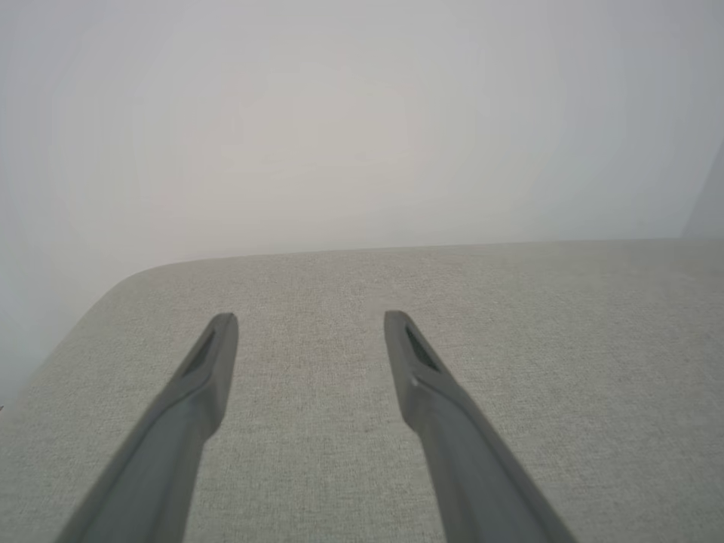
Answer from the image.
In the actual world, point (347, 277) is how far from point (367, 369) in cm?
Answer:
I get 14.8 cm.
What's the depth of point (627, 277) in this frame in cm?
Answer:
It's roughly 38.5 cm from the lens.
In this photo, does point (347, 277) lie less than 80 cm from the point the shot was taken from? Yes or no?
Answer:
Yes
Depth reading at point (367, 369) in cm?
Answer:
The camera is 29.4 cm from point (367, 369).
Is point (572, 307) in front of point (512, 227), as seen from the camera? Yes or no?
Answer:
Yes
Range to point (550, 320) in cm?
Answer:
Roughly 33.5 cm from the viewpoint.
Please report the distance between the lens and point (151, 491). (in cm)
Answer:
Point (151, 491) sits about 5.7 cm away.
